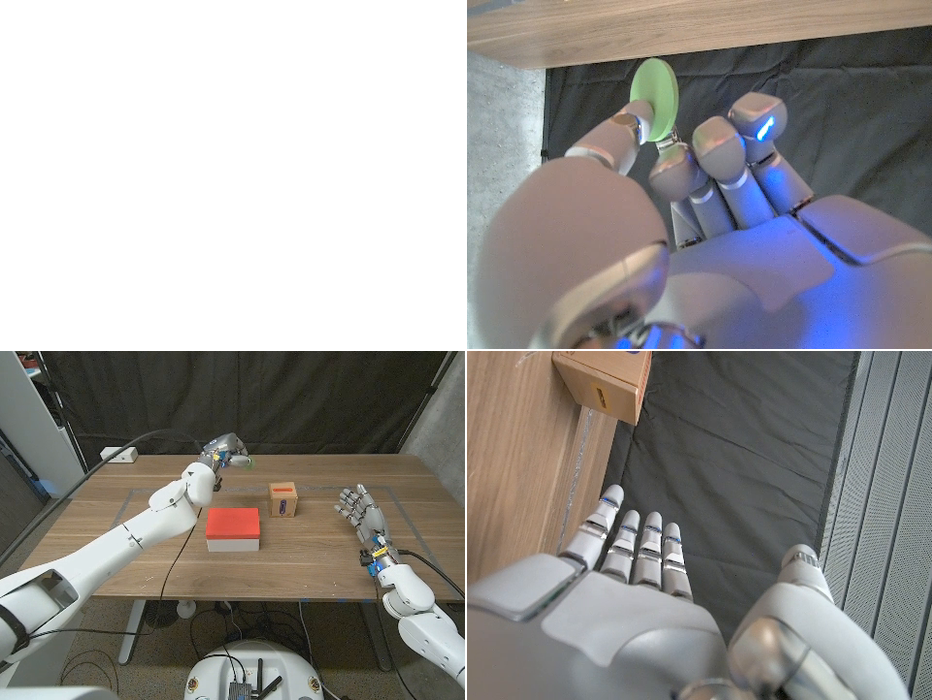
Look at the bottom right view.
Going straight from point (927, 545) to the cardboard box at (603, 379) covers 176.3 centimetres.
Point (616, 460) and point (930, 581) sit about 167.6 centimetres from each other.
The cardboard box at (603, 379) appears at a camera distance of 22.7 centimetres.
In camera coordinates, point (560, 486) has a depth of 29.9 centimetres.
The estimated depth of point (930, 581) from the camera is 129.7 centimetres.
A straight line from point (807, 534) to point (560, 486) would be 87.8 centimetres long.
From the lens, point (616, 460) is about 63.5 centimetres away.
